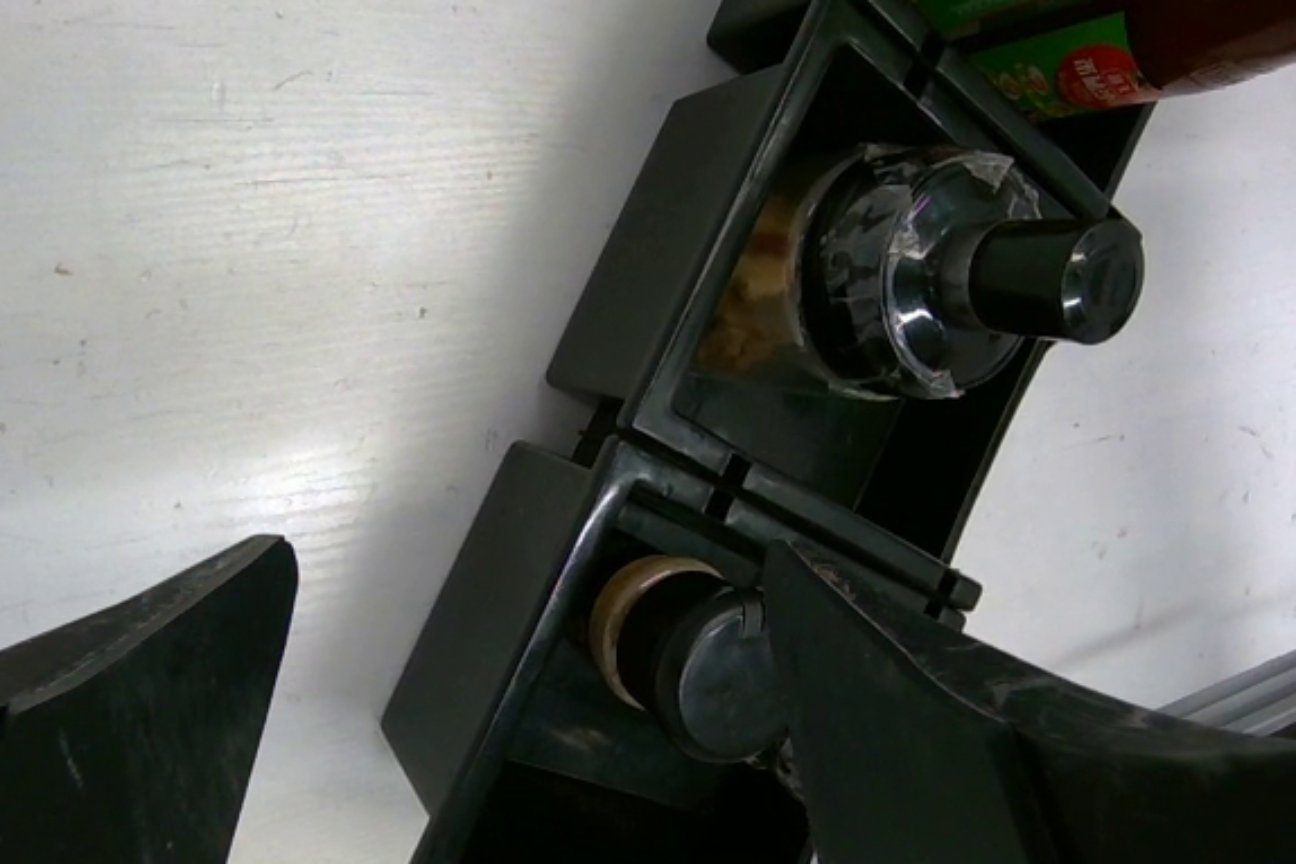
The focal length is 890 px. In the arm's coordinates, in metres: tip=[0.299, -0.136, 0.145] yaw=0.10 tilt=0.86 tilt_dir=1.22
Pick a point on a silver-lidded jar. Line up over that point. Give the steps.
Silver-lidded jar: at (897, 271)
Going straight down, the gripper lands at: (349, 463)
Error right in the image ≈ 0.095 m
Error up in the image ≈ 0.051 m
Image right, in the arm's axes = (cos(yaw), sin(yaw)) = (cos(0.10), sin(0.10)) = (0.995, 0.100)
Image up, in the arm's axes = (-sin(yaw), cos(yaw)) = (-0.100, 0.995)
Move = error right × image right + error up × image up = 0.095 × (0.995, 0.100) + 0.051 × (-0.100, 0.995) = (0.089, 0.060) m
Target = tip + move = (0.299, -0.136) + (0.089, 0.060) = (0.388, -0.076) m
Distance to move = √(0.089² + 0.060²) = 0.107 m
Already lined up (within 0.02 m)? 0.107 ≥ 0.02, so no
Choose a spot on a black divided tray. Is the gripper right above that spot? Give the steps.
Black divided tray: at (570, 813)
Going straight down, the gripper lands at: (349, 463)
Error right in the image ≈ 0.060 m
Error up in the image ≈ -0.113 m
Image right, in the arm's axes = (cos(yaw), sin(yaw)) = (cos(0.10), sin(0.10)) = (0.995, 0.100)
Image up, in the arm's axes = (-sin(yaw), cos(yaw)) = (-0.100, 0.995)
Move = error right × image right + error up × image up = 0.060 × (0.995, 0.100) + (-0.113) × (-0.100, 0.995) = (0.071, -0.106) m
Target = tip + move = (0.299, -0.136) + (0.071, -0.106) = (0.370, -0.242) m
Distance to move = √(0.071² + (-0.106)²) = 0.128 m
Lined up (within 0.02 m)? 0.128 ≥ 0.02, so no
